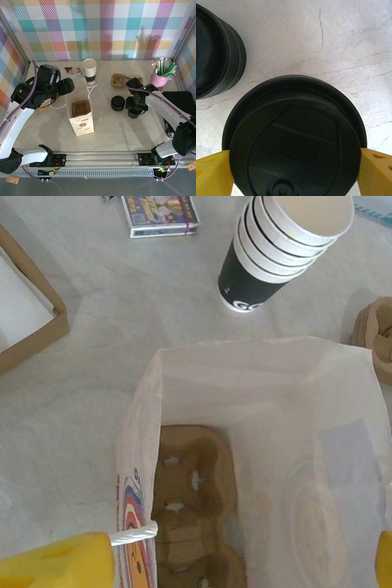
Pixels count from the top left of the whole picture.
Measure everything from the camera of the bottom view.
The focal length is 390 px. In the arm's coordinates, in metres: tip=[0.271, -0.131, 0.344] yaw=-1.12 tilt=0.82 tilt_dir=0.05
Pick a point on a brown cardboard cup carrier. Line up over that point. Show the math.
Brown cardboard cup carrier: pixel (192, 533)
Going straight down, the gripper lands at: (117, 528)
Offset right in the picture ~ 0.068 m
Offset up in the picture ~ -0.005 m
Picture right, in the arm's axes = (cos(yaw), sin(yaw)) = (cos(-1.12), sin(-1.12)) = (0.436, -0.900)
Picture up, in the arm's axes = (-sin(yaw), cos(yaw)) = (0.900, 0.436)
Move = offset right * picture right + offset up * picture up = 0.068 * (0.436, -0.900) + (-0.005) * (0.900, 0.436) = (0.025, -0.063) m
Target = tip + move = (0.271, -0.131) + (0.025, -0.063) = (0.296, -0.194) m
Length of the move = sqrt(0.025**2 + (-0.063)**2) = 0.068 m
Lined up before moving (within 0.02 m)? 0.068 >= 0.02, so no
